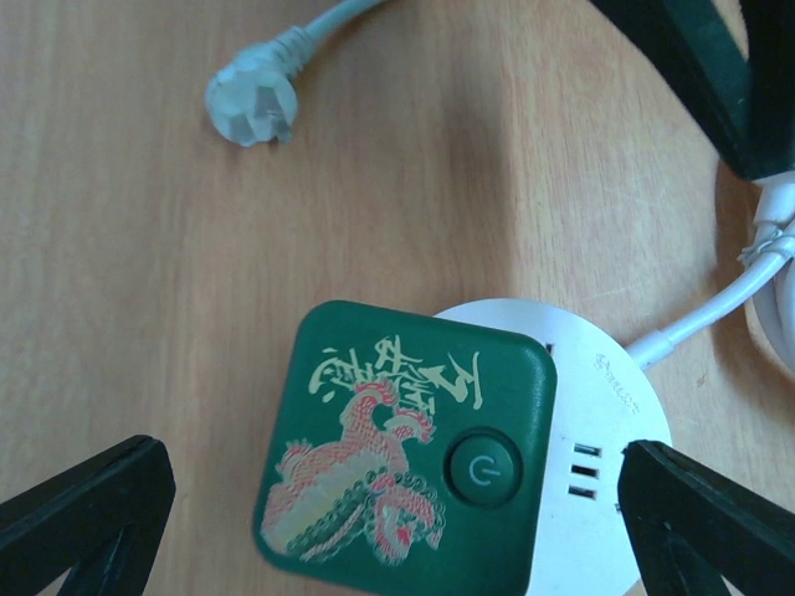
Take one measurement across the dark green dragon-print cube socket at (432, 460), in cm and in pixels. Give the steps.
Physical size ≈ 5.5 cm
Edges: (274, 431), (541, 481)
Size in pixels = √((541 - 274)² + (481 - 431)²) = 272 px
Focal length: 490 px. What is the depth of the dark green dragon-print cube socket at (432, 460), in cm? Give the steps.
Depth = focal length × physical size / size in pixels = 490 × 5.5 / 272 = 9.9 cm
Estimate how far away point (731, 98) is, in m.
0.095
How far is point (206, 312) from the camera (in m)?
0.195
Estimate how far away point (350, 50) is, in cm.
21.7
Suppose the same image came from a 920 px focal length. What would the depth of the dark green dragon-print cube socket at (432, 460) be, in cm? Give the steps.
Depth = focal length × physical size / size in pixels = 920 × 5.5 / 272 = 18.6 cm
